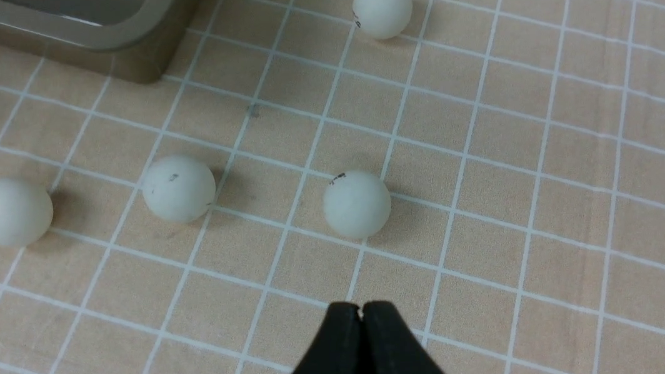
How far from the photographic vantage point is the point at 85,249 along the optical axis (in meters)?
0.335

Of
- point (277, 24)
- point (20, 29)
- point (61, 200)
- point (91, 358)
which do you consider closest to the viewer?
point (20, 29)

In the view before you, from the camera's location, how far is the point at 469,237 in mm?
345

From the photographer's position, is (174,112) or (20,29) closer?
(20,29)

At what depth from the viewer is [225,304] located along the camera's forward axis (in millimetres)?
325

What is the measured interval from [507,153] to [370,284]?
0.126 meters

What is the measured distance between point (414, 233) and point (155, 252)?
0.155 meters

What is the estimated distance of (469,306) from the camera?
328mm

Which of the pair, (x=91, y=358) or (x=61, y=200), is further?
(x=61, y=200)

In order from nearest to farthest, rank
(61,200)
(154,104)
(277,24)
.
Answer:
(61,200)
(154,104)
(277,24)

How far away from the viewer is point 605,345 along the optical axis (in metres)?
0.322

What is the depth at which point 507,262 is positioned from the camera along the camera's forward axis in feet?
1.113

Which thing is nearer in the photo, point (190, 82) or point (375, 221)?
point (375, 221)

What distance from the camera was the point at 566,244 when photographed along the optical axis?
1.130ft

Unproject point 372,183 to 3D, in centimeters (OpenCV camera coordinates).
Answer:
(2.3, -0.2, 31.8)

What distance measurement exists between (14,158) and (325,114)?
0.642 ft

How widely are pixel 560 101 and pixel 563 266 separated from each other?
115mm

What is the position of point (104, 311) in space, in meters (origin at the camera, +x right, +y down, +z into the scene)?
(-0.128, 0.070, 0.322)

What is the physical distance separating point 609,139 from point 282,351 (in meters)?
0.250

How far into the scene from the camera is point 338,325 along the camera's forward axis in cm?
10.2

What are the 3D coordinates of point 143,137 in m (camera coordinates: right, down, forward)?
(-0.120, -0.031, 0.364)

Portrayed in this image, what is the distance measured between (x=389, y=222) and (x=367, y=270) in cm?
3.3

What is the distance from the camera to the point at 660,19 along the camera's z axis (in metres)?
0.412
